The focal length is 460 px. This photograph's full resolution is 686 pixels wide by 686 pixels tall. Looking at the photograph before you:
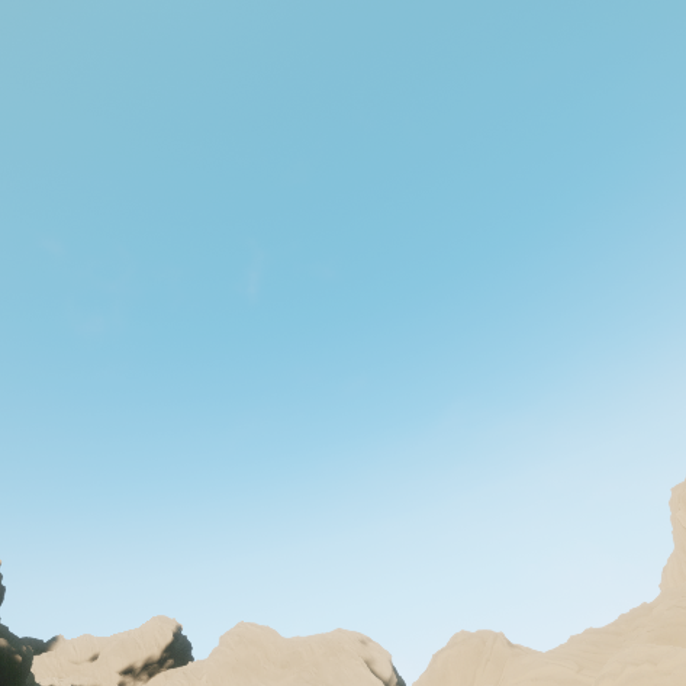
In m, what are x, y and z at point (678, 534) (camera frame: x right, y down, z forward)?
(21.98, 12.64, 31.18)

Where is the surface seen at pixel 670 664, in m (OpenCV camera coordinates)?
(9.90, 9.78, 14.32)

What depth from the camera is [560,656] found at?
72.2 feet

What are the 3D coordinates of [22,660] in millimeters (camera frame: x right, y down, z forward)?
(-28028, 27662, 39360)

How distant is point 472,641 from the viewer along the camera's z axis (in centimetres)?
2662

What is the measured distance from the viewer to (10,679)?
122 feet

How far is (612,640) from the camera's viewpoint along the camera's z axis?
2443cm

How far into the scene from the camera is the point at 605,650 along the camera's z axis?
22895 mm

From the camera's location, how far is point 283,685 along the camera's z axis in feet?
250

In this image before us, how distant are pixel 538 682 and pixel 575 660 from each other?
2.66m

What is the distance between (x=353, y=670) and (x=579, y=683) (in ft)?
231

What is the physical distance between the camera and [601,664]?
21.3m

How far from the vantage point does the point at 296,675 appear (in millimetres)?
77527

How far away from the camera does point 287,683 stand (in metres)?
76.5

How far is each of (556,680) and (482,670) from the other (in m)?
6.08
